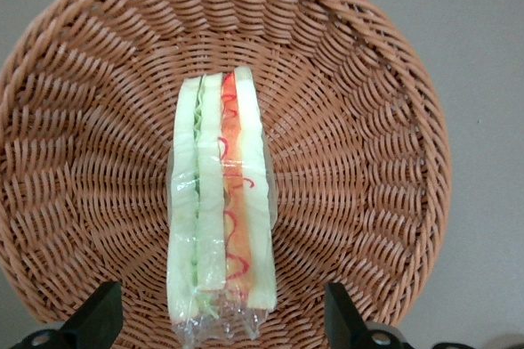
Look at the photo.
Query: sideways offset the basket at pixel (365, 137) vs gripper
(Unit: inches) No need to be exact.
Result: For the basket at pixel (365, 137): 4 in right.
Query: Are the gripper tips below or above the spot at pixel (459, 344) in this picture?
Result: In the picture, the gripper tips are above the spot at pixel (459, 344).
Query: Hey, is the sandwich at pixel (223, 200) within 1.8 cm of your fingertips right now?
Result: No.
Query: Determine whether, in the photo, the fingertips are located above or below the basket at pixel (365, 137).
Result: In the photo, the fingertips are below the basket at pixel (365, 137).
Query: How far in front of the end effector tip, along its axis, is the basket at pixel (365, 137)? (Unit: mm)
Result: 96 mm in the pointing direction.
